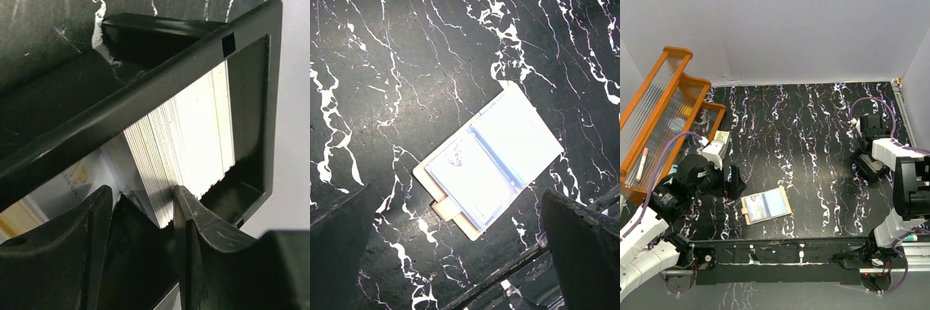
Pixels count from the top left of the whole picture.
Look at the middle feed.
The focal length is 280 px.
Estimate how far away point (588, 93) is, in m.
0.37
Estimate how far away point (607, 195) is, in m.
0.37
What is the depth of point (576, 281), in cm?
10.4
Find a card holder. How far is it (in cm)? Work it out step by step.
Pixel: (492, 165)
Endpoints: (435, 212), (541, 117)
Size in the image = √((541 - 435)² + (212 - 117)²) = 142 px
True size ≈ 16.6 cm
Distance = focal length × true size / size in the image = 280 × 16.6 / 142 = 32.7 cm
